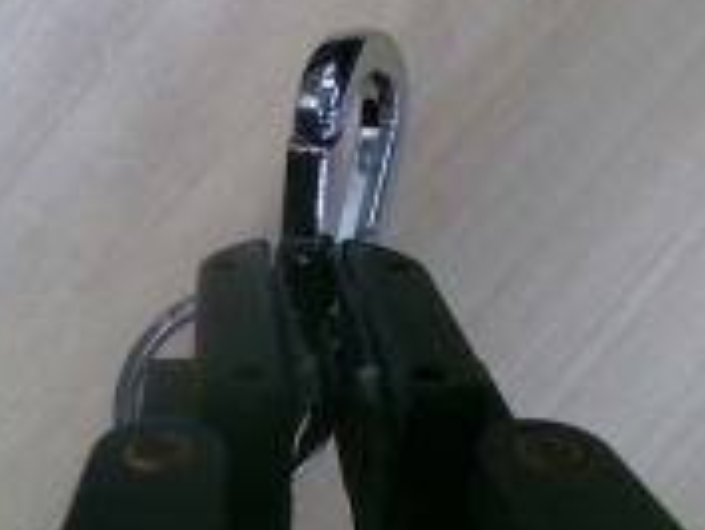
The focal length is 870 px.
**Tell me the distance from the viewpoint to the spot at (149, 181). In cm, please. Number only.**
15.3

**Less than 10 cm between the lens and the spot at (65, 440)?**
no

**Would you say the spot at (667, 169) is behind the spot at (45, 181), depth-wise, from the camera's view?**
yes

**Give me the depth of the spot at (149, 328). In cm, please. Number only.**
15.8

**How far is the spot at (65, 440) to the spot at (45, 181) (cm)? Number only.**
4.9

